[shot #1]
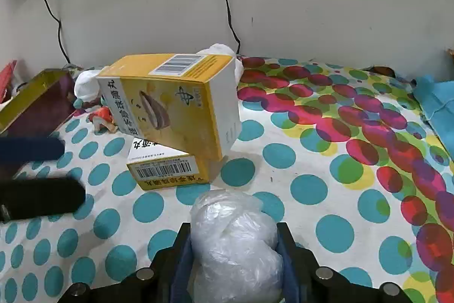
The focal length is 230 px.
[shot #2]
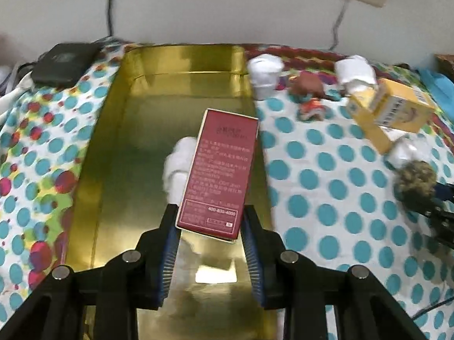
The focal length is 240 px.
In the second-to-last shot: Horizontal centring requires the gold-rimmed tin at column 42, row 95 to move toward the right.
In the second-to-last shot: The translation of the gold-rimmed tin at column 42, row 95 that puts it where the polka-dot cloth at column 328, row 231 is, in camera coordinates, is 29.7 centimetres to the right, 13.0 centimetres down and 8.4 centimetres back.
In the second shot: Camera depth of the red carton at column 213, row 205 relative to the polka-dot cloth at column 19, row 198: closer.
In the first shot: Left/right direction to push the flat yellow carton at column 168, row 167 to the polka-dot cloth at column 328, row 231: right.
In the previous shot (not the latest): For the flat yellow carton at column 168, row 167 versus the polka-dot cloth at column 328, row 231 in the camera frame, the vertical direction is up.
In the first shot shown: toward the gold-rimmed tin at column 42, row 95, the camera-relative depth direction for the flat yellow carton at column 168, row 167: farther
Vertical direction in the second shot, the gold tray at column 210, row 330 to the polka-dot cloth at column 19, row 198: up.
